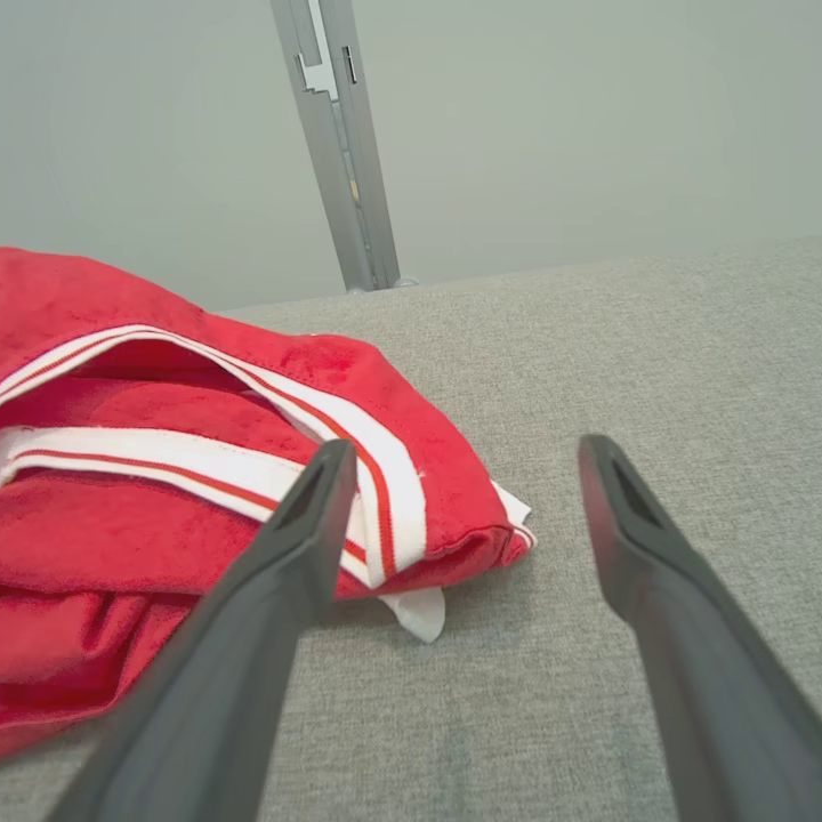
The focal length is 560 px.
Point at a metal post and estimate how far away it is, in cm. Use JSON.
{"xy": [338, 150], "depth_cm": 63.6}
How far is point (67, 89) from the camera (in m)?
0.579
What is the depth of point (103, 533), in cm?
17.4
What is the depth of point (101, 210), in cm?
65.4
